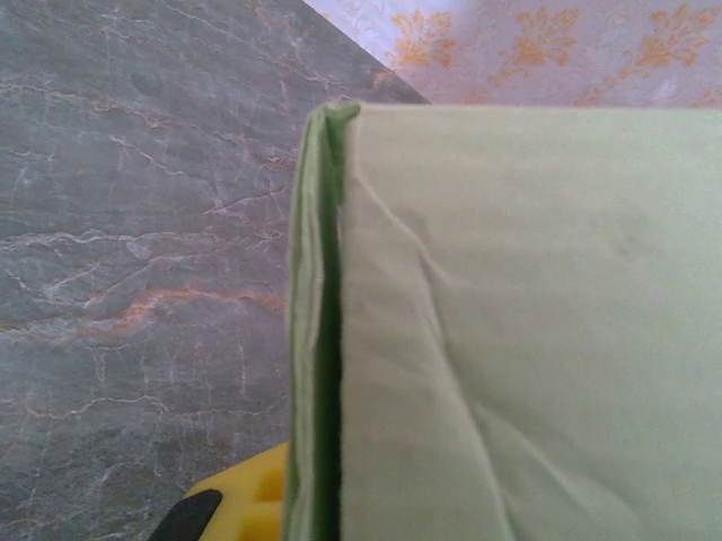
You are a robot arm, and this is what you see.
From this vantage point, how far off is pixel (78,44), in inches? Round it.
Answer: 8 inches
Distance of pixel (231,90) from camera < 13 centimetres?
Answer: no
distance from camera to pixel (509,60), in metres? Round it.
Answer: 0.36 metres
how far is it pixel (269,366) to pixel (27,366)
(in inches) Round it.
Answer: 4 inches
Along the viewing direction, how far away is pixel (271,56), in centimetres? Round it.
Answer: 29 centimetres
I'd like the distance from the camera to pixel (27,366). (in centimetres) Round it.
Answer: 15 centimetres
